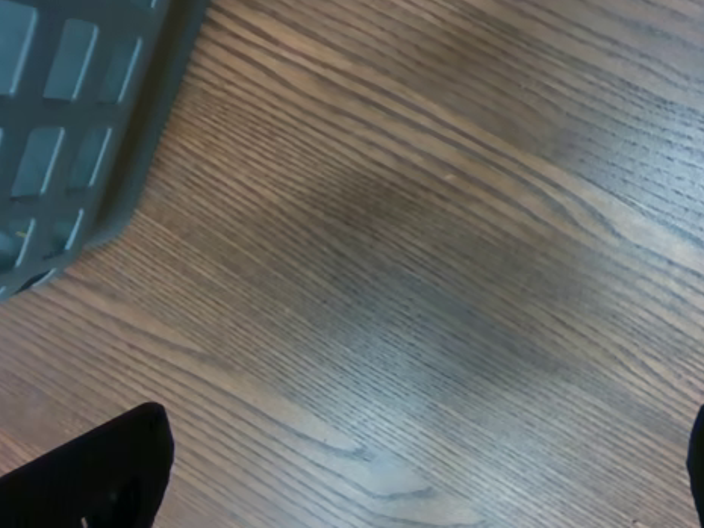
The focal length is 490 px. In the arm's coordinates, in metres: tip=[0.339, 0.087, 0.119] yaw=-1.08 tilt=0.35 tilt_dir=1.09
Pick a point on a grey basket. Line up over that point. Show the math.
Grey basket: pixel (18, 152)
Going straight down, the gripper lands at: (478, 287)
Offset right in the image: about -0.135 m
Offset up in the image: about 0.054 m
Image right, in the arm's axes = (cos(yaw), sin(yaw)) = (cos(-1.08), sin(-1.08)) = (0.471, -0.882)
Image up, in the arm's axes = (-sin(yaw), cos(yaw)) = (0.882, 0.471)
Move = offset right * image right + offset up * image up = -0.135 * (0.471, -0.882) + 0.054 * (0.882, 0.471) = (-0.016, 0.145) m
New position = tip + move = (0.339, 0.087) + (-0.016, 0.145) = (0.323, 0.232) m
Length of the move = sqrt((-0.016)^2 + 0.145^2) = 0.146 m
Lined up before the move (within 0.02 m)? 0.146 >= 0.02, so no
